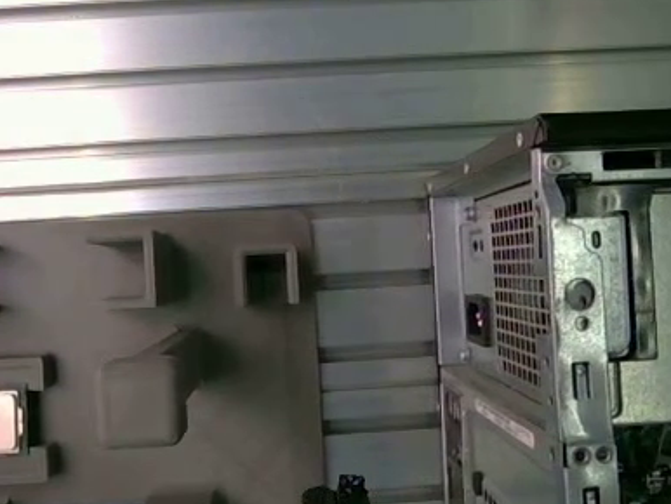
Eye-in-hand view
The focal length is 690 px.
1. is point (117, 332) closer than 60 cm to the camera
yes
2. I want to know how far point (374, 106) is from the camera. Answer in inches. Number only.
15.3
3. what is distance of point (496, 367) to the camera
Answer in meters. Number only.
0.327
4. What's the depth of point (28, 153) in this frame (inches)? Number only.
14.7
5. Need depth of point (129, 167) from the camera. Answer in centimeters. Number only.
37.8
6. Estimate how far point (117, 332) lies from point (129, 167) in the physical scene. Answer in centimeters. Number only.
9.2
